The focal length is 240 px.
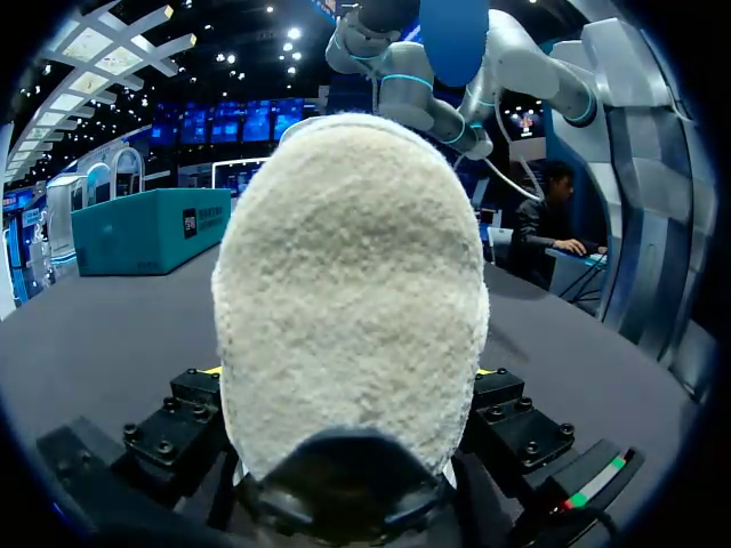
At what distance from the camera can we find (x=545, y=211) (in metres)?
1.079

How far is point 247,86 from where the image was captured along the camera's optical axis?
378.8 centimetres

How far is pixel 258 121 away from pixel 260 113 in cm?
20.0

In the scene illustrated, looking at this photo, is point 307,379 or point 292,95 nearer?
point 307,379

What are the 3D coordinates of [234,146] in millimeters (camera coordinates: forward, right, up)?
(4314, -2729, 2806)

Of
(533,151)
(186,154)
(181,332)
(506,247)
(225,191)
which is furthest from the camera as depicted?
(186,154)

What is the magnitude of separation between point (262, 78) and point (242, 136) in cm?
150.0

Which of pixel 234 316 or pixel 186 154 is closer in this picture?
pixel 234 316

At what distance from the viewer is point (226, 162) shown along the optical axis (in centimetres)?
439.9

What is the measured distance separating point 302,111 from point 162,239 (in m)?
5.477

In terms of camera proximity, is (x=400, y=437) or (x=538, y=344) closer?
(x=400, y=437)

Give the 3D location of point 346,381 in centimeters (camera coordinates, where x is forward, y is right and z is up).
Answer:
(4.6, -0.2, -2.2)

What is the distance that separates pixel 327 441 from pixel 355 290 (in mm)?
34

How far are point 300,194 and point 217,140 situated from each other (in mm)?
5951

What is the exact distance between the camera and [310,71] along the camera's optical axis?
12.264ft

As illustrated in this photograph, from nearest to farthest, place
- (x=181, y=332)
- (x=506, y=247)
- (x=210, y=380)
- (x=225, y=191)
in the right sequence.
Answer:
1. (x=210, y=380)
2. (x=181, y=332)
3. (x=225, y=191)
4. (x=506, y=247)

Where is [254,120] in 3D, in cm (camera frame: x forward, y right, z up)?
(418.3, -228.6, 336.6)

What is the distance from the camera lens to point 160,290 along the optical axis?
0.249m

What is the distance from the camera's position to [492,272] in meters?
0.393

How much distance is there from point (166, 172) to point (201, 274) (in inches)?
246.57

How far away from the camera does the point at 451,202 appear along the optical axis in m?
0.051

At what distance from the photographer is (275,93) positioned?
4.033 meters

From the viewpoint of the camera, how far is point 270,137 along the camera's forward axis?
14.523ft
